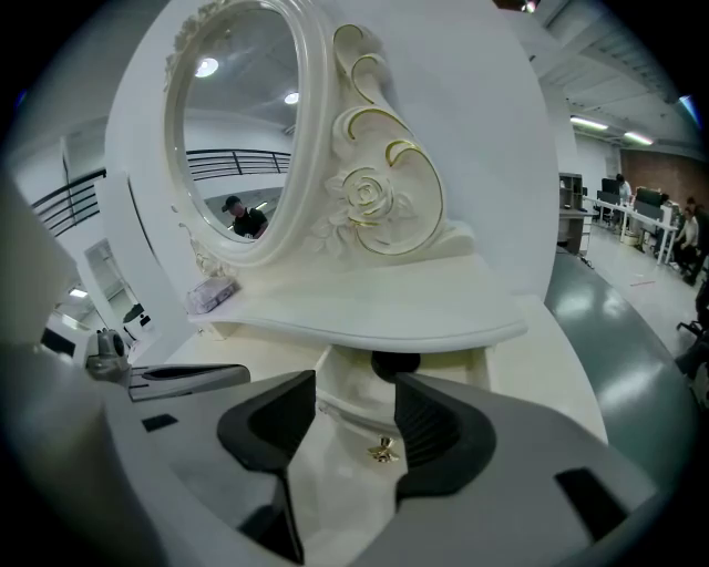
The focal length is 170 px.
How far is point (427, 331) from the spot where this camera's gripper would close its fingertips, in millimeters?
63

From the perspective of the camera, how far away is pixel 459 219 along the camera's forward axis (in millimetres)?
171

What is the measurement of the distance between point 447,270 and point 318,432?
227 mm

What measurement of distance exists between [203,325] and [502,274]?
661 mm

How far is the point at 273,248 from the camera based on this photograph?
10.54 inches

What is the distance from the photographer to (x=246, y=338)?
35.6 cm

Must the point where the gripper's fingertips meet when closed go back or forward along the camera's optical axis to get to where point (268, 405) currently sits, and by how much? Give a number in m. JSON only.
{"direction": "back", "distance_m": 0.051}

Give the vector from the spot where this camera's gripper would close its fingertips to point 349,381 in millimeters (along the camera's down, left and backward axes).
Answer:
(48, -1, -66)

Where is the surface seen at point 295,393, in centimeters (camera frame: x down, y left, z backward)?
(5.2, 3.0, -7.4)

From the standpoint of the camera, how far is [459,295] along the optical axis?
0.439ft

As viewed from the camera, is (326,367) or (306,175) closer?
(326,367)

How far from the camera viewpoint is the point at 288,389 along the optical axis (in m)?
0.07

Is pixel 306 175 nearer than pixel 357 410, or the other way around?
pixel 357 410

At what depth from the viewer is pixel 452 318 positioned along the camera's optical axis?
0.374 ft

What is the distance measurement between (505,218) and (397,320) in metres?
0.20

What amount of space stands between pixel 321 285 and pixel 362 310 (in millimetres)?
114

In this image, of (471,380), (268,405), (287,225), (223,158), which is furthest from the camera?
(223,158)

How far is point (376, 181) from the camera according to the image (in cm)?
16.0

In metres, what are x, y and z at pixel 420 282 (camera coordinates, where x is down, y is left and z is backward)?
(-0.008, -0.069, -0.171)

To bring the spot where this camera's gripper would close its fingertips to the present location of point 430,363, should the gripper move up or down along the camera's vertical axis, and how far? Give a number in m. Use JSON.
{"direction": "down", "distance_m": 0.024}

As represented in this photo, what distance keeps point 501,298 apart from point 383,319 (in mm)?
100

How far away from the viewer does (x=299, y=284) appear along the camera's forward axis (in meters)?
0.29

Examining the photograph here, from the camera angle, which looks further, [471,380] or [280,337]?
[280,337]

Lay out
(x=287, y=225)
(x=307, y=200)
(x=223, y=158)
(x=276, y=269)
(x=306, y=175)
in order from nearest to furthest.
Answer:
1. (x=306, y=175)
2. (x=307, y=200)
3. (x=287, y=225)
4. (x=276, y=269)
5. (x=223, y=158)

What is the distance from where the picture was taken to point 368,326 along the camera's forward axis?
13.7 centimetres

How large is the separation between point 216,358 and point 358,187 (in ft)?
1.49

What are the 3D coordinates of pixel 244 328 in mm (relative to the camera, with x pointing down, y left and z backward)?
(102, 302, -402)
